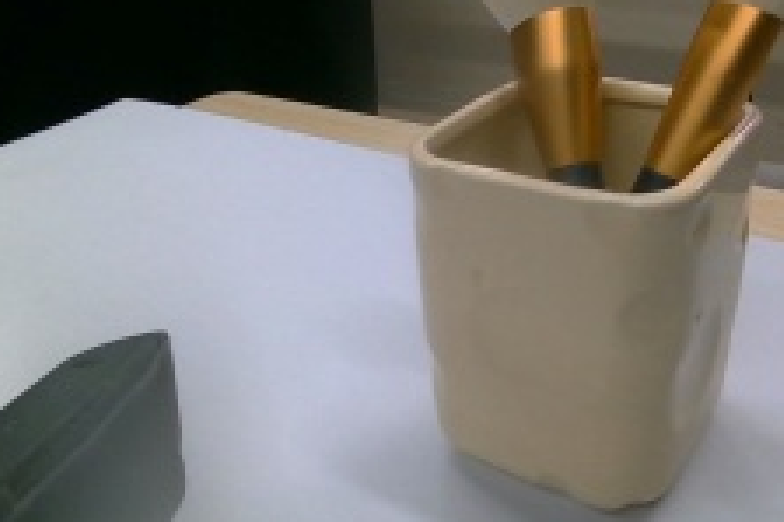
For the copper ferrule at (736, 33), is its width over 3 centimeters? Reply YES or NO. NO
